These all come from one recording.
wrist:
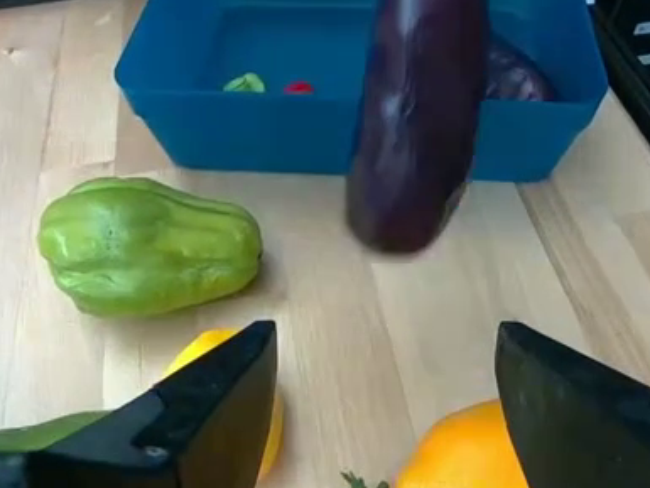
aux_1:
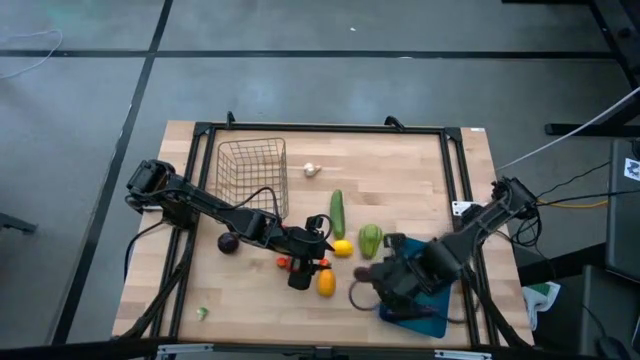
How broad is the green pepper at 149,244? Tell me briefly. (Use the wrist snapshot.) Approximately 66 mm.
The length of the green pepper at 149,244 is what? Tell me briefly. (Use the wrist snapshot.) Around 101 mm long.
